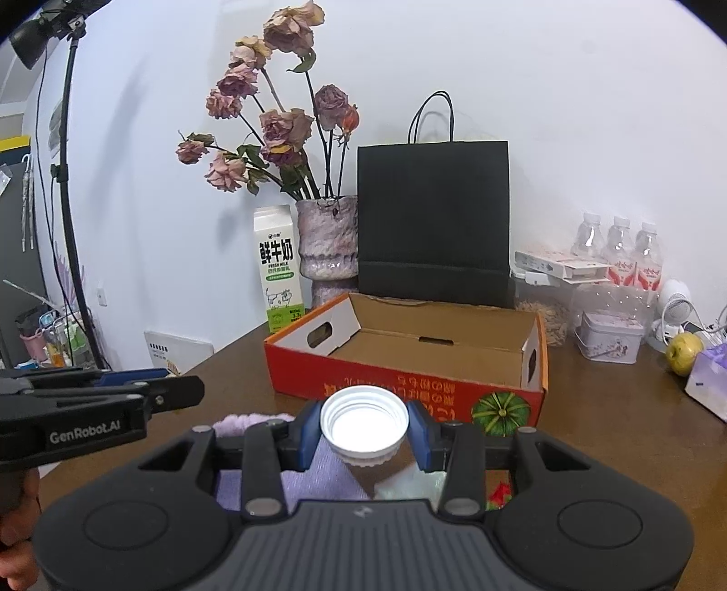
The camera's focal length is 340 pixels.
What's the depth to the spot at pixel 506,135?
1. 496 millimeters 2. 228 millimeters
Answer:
1
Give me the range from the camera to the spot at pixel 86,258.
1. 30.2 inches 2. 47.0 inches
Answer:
2
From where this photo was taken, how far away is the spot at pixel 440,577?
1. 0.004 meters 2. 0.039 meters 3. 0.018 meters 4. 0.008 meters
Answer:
2
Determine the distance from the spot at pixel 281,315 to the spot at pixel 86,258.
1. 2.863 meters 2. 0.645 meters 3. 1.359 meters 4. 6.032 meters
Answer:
3
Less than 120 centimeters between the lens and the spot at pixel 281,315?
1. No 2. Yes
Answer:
2
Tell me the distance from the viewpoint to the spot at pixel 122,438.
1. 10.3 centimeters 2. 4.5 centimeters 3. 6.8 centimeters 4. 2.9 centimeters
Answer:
1
